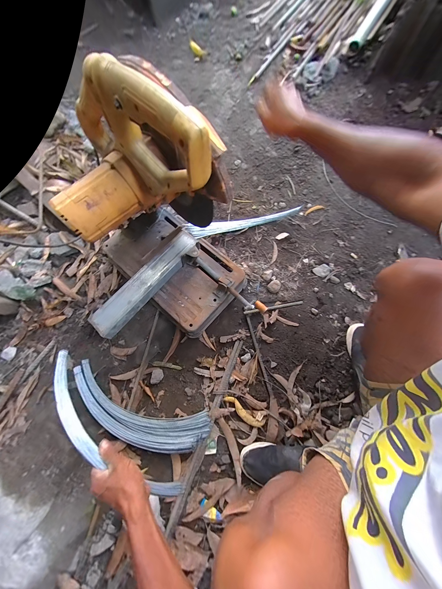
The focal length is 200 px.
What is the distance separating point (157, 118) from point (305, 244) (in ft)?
2.10

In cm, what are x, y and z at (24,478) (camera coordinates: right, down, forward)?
(-51.5, 48.2, 51.0)

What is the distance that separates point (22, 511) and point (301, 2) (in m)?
2.06

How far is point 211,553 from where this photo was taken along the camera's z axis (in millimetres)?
478

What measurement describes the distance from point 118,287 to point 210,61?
3.707 feet

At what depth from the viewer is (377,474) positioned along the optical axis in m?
0.23

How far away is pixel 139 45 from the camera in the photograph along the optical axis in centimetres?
90.9

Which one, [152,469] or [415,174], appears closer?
[415,174]

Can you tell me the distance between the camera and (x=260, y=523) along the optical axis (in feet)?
0.83

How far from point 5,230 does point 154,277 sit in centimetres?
63.9

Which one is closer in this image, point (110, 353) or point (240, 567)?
point (240, 567)

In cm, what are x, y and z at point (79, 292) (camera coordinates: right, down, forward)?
(-48.9, -0.8, 67.6)

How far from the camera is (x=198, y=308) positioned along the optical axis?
60.4 centimetres

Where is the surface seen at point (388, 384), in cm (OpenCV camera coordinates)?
(31.7, 17.1, 37.0)

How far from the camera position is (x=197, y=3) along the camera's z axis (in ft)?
3.10

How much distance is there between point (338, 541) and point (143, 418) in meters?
0.50

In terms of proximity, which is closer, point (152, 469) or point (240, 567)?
point (240, 567)

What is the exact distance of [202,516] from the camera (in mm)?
507

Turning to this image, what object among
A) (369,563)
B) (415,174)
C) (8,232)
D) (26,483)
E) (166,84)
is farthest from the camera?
(8,232)

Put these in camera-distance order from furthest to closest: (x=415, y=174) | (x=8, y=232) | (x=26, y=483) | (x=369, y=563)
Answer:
1. (x=8, y=232)
2. (x=26, y=483)
3. (x=415, y=174)
4. (x=369, y=563)

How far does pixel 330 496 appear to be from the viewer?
11.21 inches

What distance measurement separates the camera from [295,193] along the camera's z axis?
2.586 ft

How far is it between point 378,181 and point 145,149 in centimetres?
38.0
